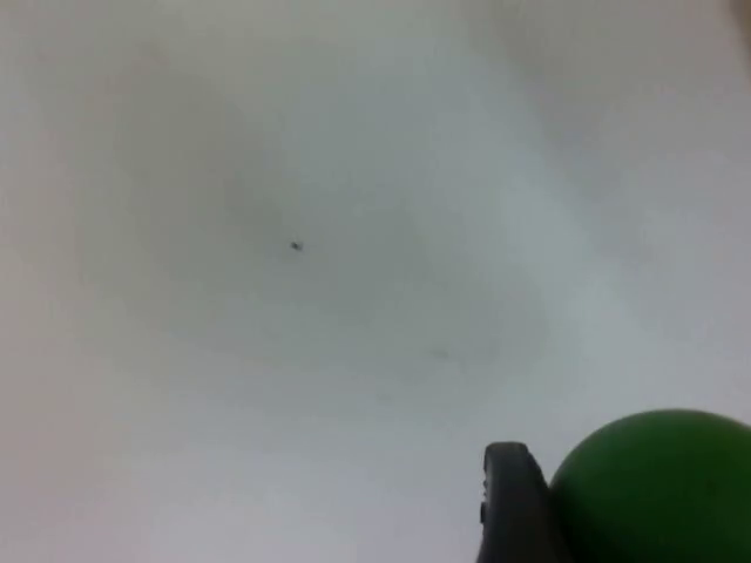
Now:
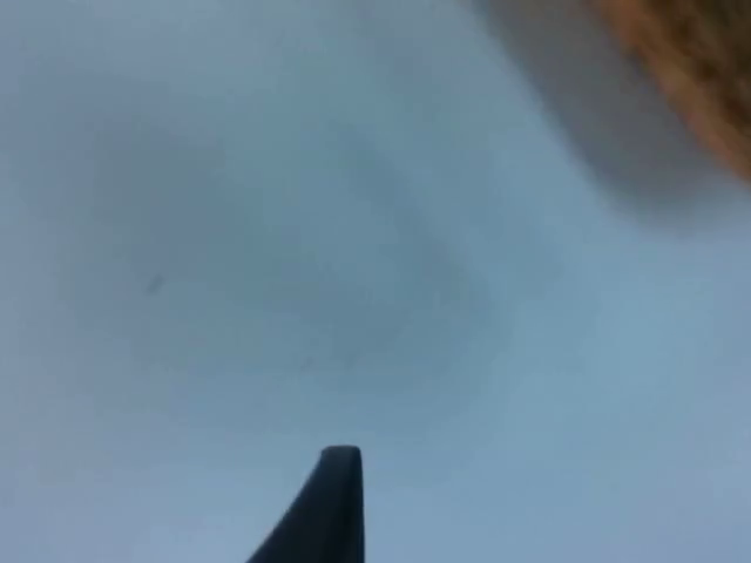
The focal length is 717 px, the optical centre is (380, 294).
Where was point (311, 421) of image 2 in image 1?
[448, 408]
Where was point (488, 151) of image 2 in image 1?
[678, 131]
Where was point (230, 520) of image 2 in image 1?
[351, 503]
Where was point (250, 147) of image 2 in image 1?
[416, 105]
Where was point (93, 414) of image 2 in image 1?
[219, 377]
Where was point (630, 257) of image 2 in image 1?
out of view
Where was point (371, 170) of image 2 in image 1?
[545, 141]
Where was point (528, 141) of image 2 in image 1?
[724, 124]
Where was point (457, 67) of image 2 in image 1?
[655, 34]
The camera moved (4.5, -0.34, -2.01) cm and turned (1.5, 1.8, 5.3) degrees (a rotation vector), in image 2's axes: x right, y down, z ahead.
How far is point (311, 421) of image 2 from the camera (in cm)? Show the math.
Same point in image 1: (448, 408)
Lens distortion: small
With the camera's turn undone = (448, 408) rotated by (-1.5, -1.8, -5.3) degrees = (437, 421)
Parallax in x = 437 - 311 = 126 px
Pixels from centre = 437 - 380 = 57 px
Depth = (focal length · move right - pixels from centre · move ahead) / parallax = (717 · 4.5 - 57 · (-2.01)) / 126 = (3226.5 - (-114.57)) / 126 = 3341.07 / 126 = 26.5 cm
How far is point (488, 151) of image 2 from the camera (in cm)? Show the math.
Same point in image 1: (678, 131)
Lens distortion: small
With the camera's turn undone = (678, 131) rotated by (-1.5, -1.8, -5.3) degrees = (635, 127)
Parallax in x = 635 - 488 = 147 px
Pixels from centre = 635 - 380 = 255 px
Depth = (focal length · move right - pixels from centre · move ahead) / parallax = (717 · 4.5 - 255 · (-2.01)) / 147 = (3226.5 - (-512.55)) / 147 = 3739.05 / 147 = 25.4 cm
